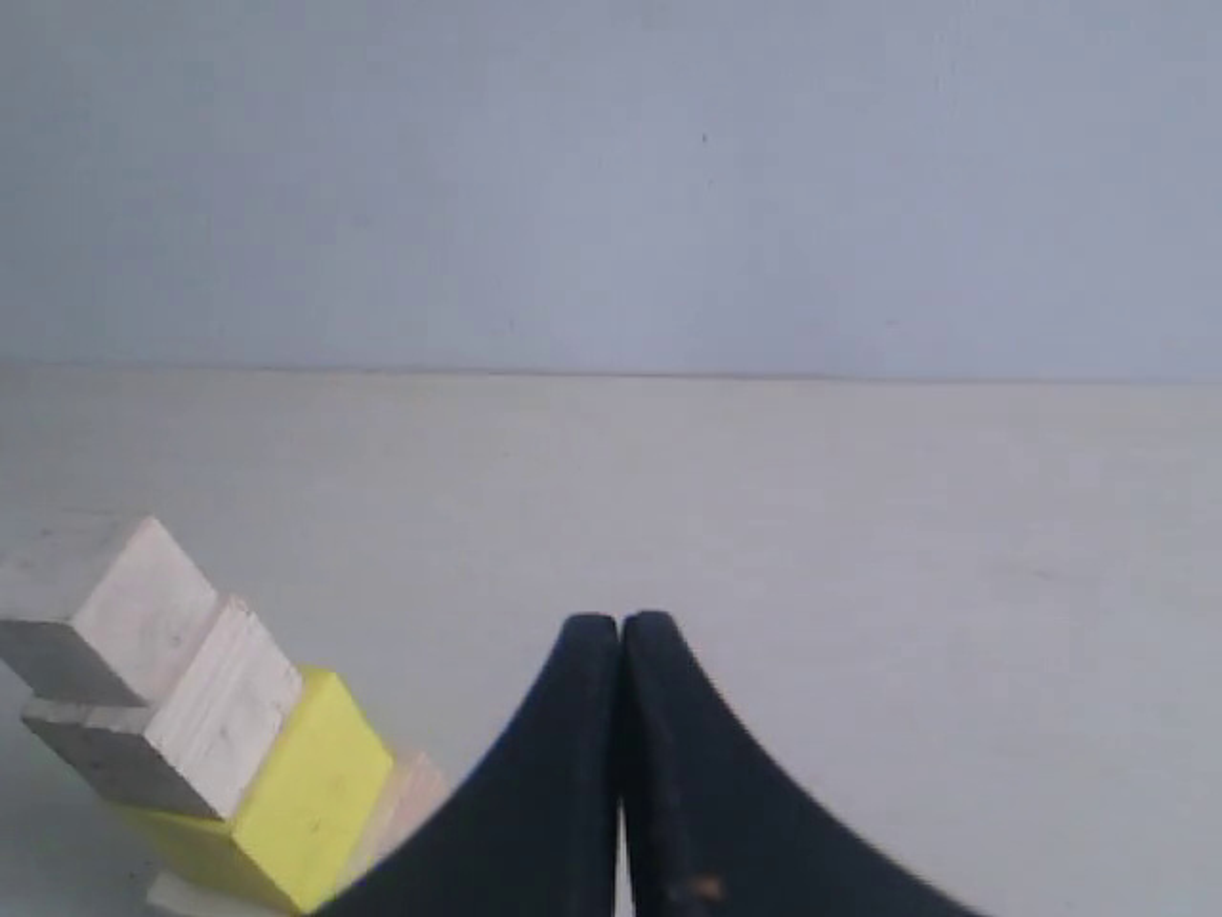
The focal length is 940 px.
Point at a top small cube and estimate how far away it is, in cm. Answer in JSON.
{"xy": [107, 606], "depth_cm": 25.0}
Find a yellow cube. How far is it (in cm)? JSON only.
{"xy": [277, 854], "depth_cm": 31.1}
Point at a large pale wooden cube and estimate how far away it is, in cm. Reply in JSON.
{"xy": [184, 755], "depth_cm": 27.5}
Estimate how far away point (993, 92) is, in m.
0.44
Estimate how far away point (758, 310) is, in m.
0.57
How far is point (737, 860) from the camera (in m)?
0.07
